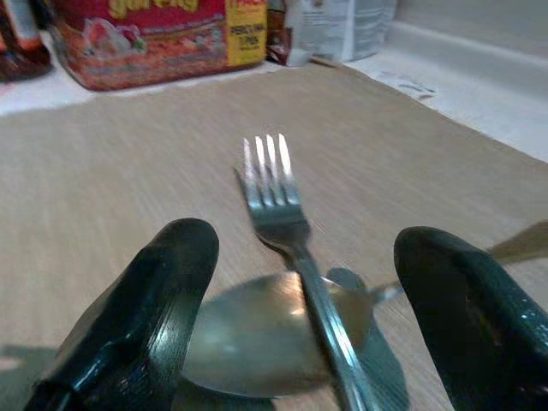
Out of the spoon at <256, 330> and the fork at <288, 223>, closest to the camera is the spoon.
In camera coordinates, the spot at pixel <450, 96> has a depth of 32.2 centimetres.
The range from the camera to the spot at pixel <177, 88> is 29.0 centimetres.
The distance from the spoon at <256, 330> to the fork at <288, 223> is 6.0 centimetres.
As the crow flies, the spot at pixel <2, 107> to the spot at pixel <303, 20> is 26.2 centimetres.
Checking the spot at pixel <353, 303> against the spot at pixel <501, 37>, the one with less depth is the spot at pixel <353, 303>.
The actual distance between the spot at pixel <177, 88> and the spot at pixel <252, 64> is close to 9.7 centimetres.
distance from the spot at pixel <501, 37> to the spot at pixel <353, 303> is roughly 35.5 centimetres
